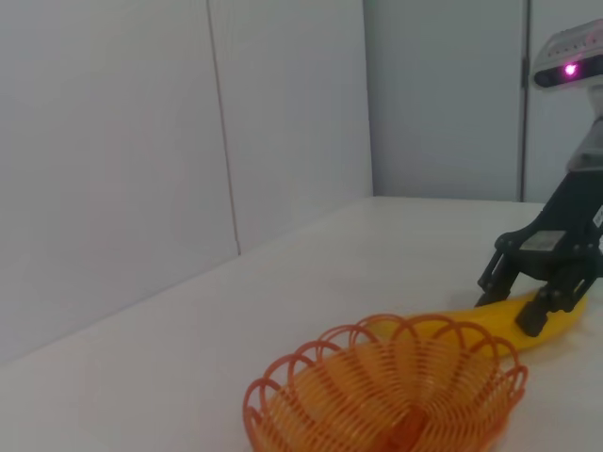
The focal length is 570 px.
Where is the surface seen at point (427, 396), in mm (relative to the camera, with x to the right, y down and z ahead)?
(83, 106, 364)

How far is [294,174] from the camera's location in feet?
2.783

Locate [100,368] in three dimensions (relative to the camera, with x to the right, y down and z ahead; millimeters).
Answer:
(-160, 116, 476)

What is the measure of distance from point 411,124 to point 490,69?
0.160m

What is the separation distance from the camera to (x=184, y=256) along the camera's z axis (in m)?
0.670

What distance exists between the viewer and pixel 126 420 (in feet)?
1.300

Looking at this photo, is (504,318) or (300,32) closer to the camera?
(504,318)

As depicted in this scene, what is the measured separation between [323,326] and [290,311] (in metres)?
0.052

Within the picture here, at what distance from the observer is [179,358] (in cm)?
48.1

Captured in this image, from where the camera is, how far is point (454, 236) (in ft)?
2.486

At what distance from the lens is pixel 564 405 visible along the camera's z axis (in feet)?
1.210

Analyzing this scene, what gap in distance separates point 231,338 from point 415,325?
0.576 ft

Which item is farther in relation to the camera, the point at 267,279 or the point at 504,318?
the point at 267,279

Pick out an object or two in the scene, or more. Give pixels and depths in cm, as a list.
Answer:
- banana (563, 319): 45.0 cm

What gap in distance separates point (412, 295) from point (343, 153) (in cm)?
44.2

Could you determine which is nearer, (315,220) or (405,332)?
(405,332)

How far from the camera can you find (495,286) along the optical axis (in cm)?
47.0

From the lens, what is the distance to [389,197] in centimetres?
104.3
